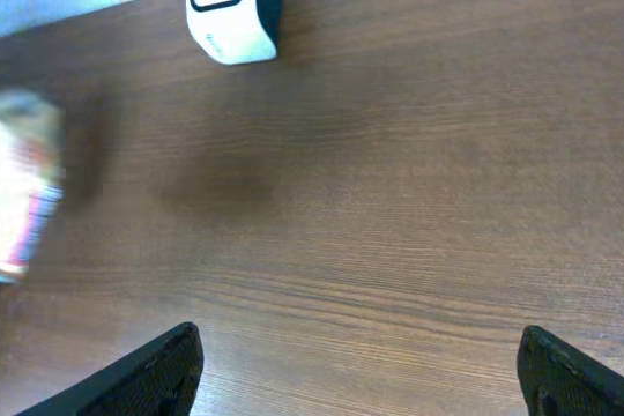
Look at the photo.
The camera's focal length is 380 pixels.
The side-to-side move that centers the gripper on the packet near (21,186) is 11.1 inches to the left.
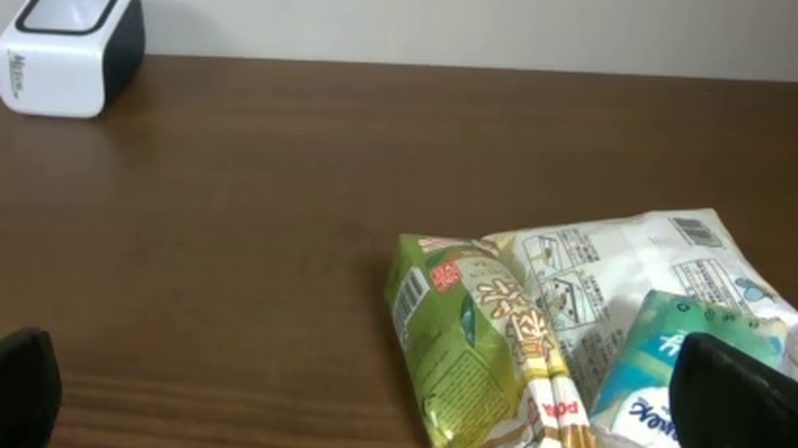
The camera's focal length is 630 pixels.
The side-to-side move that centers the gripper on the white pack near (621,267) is 4.8 inches to the right.
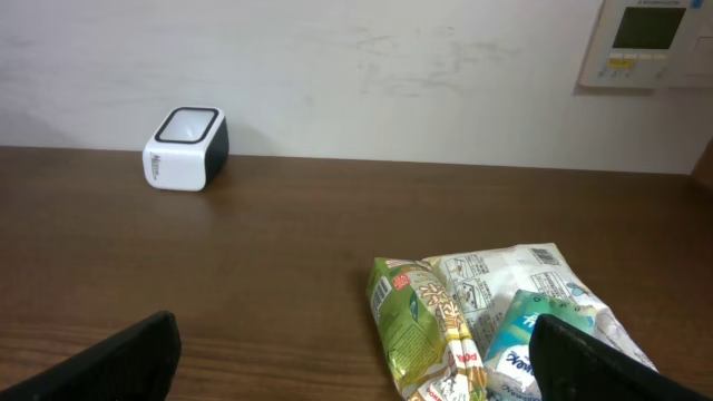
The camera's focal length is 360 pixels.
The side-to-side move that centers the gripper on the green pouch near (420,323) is 1.8 inches to the right.
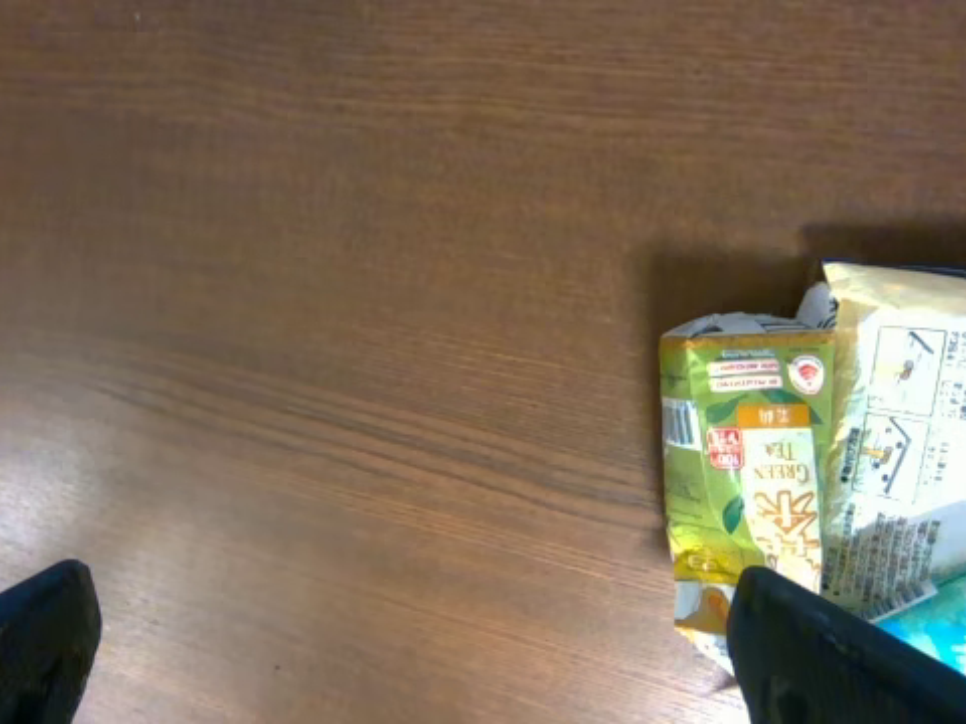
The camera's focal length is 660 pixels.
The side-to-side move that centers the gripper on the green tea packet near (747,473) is 4.8 inches to the right.
